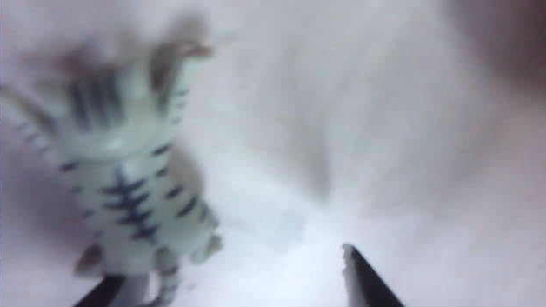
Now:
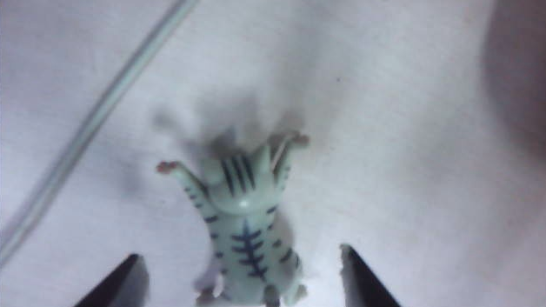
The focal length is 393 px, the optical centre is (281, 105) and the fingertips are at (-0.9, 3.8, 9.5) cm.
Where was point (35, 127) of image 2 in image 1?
out of view
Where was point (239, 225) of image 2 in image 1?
[111, 174]
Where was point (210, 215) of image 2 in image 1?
[65, 162]
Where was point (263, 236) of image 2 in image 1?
[149, 185]
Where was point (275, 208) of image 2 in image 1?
[168, 146]
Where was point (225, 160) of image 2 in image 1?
[79, 83]
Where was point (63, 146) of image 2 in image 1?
out of view
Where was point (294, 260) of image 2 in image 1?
[198, 212]
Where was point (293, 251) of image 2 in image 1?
[199, 200]
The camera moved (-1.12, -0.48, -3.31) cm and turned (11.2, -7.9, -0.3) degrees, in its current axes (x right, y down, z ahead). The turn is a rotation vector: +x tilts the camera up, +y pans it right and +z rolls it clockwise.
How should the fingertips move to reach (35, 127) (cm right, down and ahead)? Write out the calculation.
Match in image 1: out of view, so can't triangulate
Depth by eye ≈ 11.3 cm
Right of the camera = (x - centre x) · depth / focal length = (35 - 281) · 11.3 / 393 = -7.1 cm
Down from the camera = (y - centre y) · depth / focal length = (127 - 105) · 11.3 / 393 = 0.6 cm
From the fingertips = (right, down, depth) - fingertips = (-7.1, 0.6, 11.3) - (-0.9, 3.8, 9.5) = (-6.2, -3.2, 1.8) cm
Between the fingers? no
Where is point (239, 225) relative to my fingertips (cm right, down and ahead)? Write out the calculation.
Match in image 1: (111, 174)
Lens distortion: small
With the camera's turn undone = (111, 174) rotated by (-11.2, 7.9, 0.3) degrees = (164, 251)
Disparity in x = 164 - 239 = -75 px
Pixels from centre = 164 - 281 = -117 px
Depth = (focal length · move right - pixels from centre · move ahead) / disparity = (393 · (-1.12) - (-117) · (-3.31)) / (-75) = (-440.16 - 387.27) / (-75) = -827.43 / (-75) = 11.0 cm
Right of the camera = (x - centre x) · depth / focal length = (239 - 281) · 11.0 / 393 = -1.2 cm
Down from the camera = (y - centre y) · depth / focal length = (225 - 105) · 11.0 / 393 = 3.4 cm
From the fingertips = (right, down, depth) - fingertips = (-1.2, 3.4, 11.0) - (-0.9, 3.8, 9.5) = (-0.3, -0.4, 1.5) cm
Between the fingers? no
